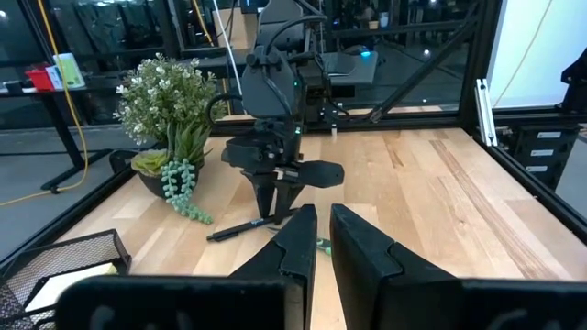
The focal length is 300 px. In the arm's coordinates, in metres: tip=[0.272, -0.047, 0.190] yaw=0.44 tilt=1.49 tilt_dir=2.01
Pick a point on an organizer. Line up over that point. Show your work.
Organizer: pixel (66, 257)
Where the gripper would land: below the image
Offset right in the image ≈ -0.301 m
Offset up in the image ≈ 0.187 m
Image right, in the arm's axes = (cos(yaw), sin(yaw)) = (cos(0.44), sin(0.44)) = (0.905, 0.426)
Image up, in the arm's axes = (-sin(yaw), cos(yaw)) = (-0.426, 0.905)
Move = offset right × image right + offset up × image up = -0.301 × (0.905, 0.426) + 0.187 × (-0.426, 0.905) = (-0.352, 0.041) m
New position = tip + move = (0.272, -0.047) + (-0.352, 0.041) = (-0.080, -0.006) m
Length of the move = √((-0.352)² + 0.041²) = 0.354 m
Already lined up (within 0.02 m)? 0.354 ≥ 0.02, so no
